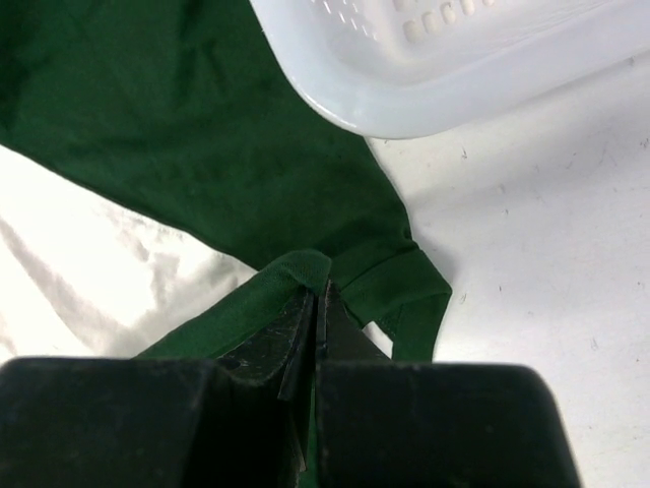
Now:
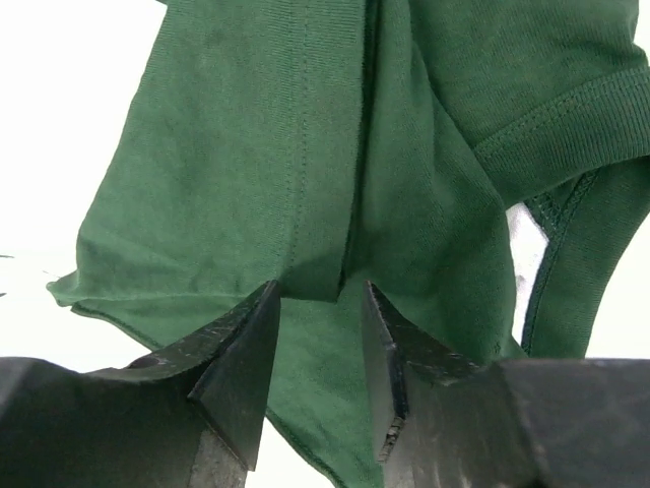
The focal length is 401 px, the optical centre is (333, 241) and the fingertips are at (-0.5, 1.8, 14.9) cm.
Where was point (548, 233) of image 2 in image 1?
[392, 337]
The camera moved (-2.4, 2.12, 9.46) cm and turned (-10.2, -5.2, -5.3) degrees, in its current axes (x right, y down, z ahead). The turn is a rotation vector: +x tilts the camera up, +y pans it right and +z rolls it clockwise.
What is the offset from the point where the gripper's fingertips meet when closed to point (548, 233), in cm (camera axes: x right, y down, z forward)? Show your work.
Same point in image 1: (392, 337)
Lens distortion: small
Without the rotation = (392, 337) rotated by (10.2, 5.2, 5.3) degrees = (422, 271)
Shift in x = 422 - 548 = -126 px
Pixels from centre = 422 - 333 = 89 px
Depth = (focal length * move right - pixels from centre * move ahead) / shift = (401 * (-2.4) - 89 * 9.46) / (-126) = (-962.4 - 841.94) / (-126) = -1804.34 / (-126) = 14.3 cm
Right of the camera = (x - centre x) * depth / focal length = (548 - 333) * 14.3 / 401 = 7.7 cm
Down from the camera = (y - centre y) * depth / focal length = (233 - 241) * 14.3 / 401 = -0.3 cm
Offset = (right, down, depth) - fingertips = (7.7, -0.3, 14.3) - (-0.5, 1.8, 14.9) = (8.2, -2.1, -0.6) cm
Would the fingertips close on that exact spot? no
